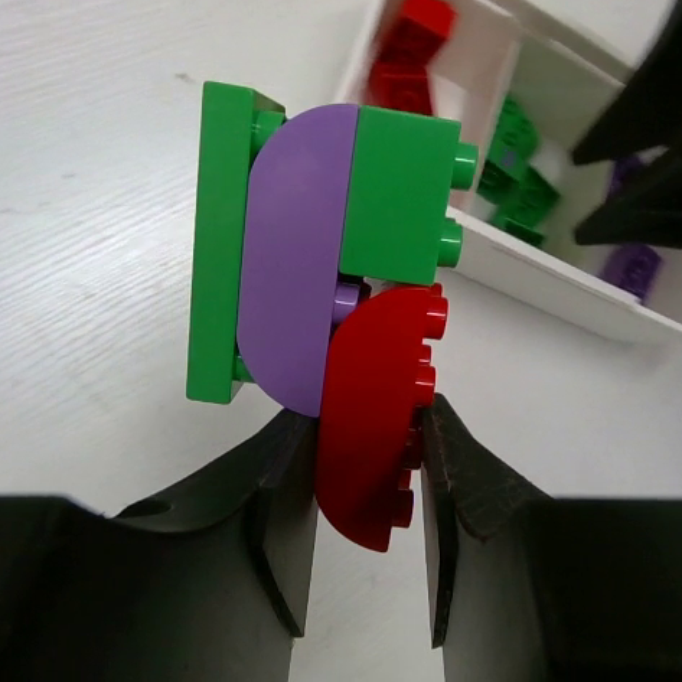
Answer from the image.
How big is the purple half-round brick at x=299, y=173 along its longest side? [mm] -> 58 mm
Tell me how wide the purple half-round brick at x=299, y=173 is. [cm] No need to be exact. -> 2 cm
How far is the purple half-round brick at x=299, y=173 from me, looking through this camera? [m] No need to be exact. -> 0.11 m
